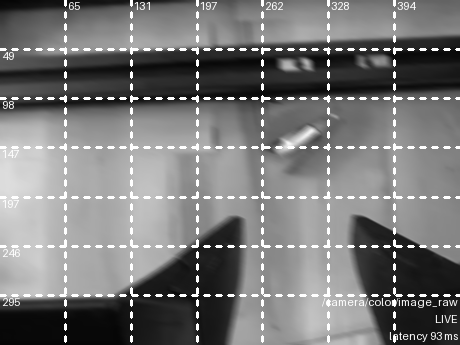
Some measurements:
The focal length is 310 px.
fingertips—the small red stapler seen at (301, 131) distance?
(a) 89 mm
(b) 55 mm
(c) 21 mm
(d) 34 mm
b

